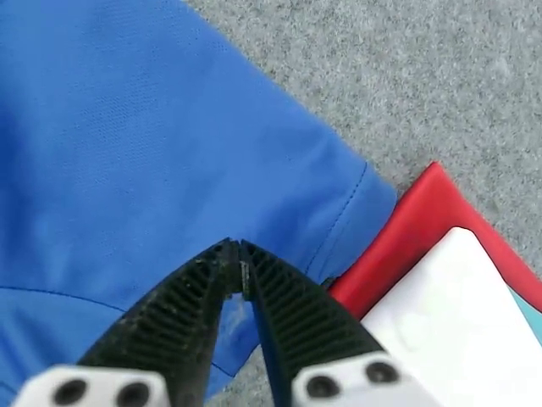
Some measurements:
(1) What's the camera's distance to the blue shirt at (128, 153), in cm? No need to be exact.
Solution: 19 cm
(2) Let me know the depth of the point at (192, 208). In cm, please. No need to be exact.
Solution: 19 cm
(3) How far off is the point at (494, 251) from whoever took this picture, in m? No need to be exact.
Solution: 0.24 m
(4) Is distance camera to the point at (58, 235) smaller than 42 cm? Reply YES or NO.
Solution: YES
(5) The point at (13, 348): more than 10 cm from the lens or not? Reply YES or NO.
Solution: YES
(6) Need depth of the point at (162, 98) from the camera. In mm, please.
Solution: 186 mm
